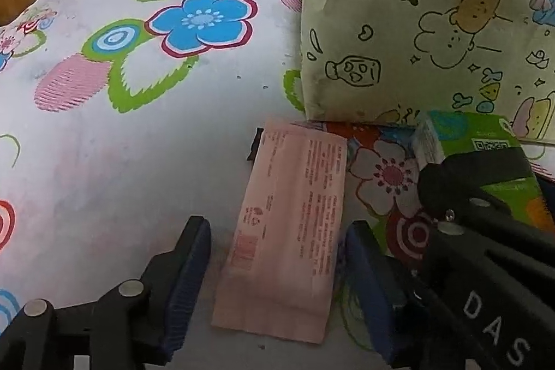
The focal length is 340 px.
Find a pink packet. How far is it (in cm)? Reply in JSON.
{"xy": [276, 278], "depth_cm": 11.4}
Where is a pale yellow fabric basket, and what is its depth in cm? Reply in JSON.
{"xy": [449, 14], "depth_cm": 11.1}
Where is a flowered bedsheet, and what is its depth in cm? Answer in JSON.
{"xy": [109, 118], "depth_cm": 16.5}
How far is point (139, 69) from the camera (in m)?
0.194
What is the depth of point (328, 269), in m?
0.116
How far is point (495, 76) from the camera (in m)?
0.131
